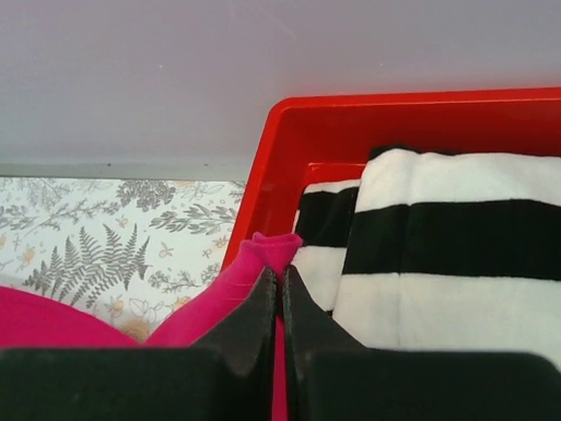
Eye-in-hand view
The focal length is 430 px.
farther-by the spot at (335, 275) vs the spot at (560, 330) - 3.2in.
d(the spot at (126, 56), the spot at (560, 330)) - 15.9in.
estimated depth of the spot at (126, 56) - 15.5in.
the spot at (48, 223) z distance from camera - 20.3in.
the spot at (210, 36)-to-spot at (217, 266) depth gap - 2.4in.
